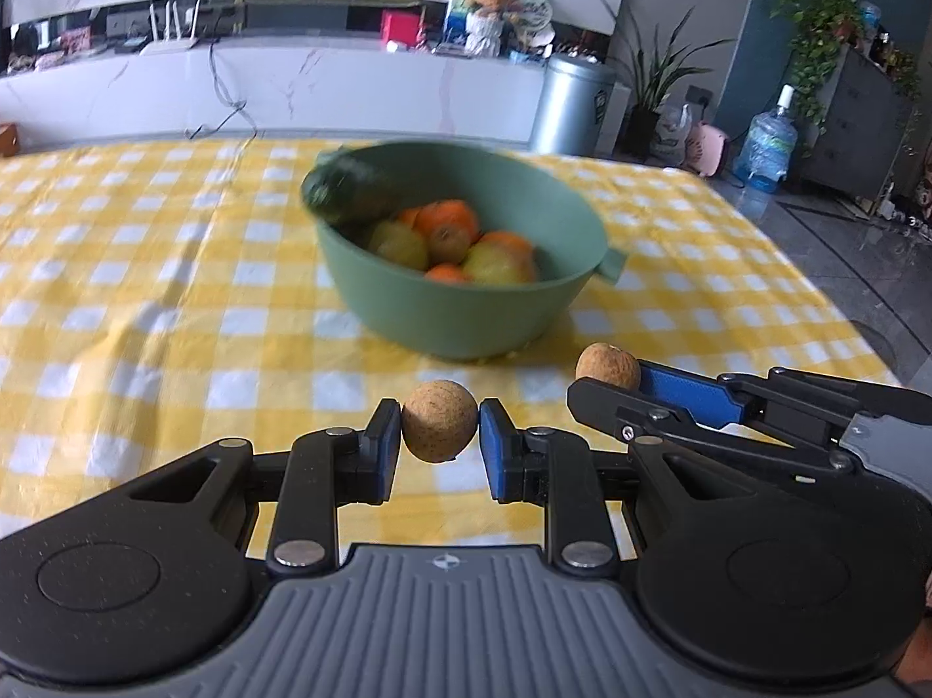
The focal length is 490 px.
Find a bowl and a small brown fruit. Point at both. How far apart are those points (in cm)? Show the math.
Bowl: pixel (441, 320), depth: about 25.6 cm
Small brown fruit: pixel (441, 411), depth: about 14.3 cm
Offset across the image: about 2.2 cm
Depth offset = 25.6 - 14.3 = 11.3 cm
Total distance = sqrt(offset across the image^2 + depth offset^2) = sqrt(2.2^2 + 11.3^2) = 11.5 cm
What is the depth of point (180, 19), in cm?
140.5
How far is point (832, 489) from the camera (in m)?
0.092
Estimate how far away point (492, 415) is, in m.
0.126
